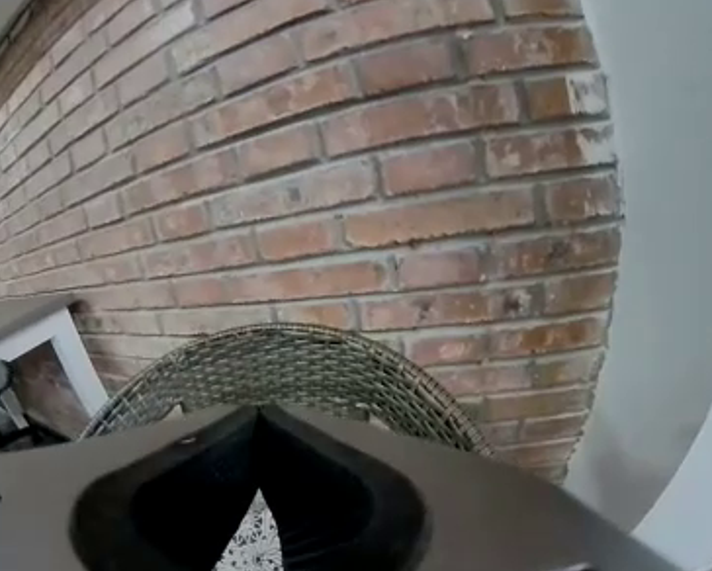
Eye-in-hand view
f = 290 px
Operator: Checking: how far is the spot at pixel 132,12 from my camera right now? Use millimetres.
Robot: Roughly 261 millimetres from the viewpoint.
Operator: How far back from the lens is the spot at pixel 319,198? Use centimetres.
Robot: The camera is 36.3 centimetres from the spot at pixel 319,198.
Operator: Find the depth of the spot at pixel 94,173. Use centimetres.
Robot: That's 37.1 centimetres.
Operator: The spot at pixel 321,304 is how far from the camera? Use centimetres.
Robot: 41.7 centimetres or so.
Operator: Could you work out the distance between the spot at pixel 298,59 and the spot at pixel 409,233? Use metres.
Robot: approx 0.256 metres
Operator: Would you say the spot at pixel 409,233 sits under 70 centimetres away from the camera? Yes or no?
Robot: Yes
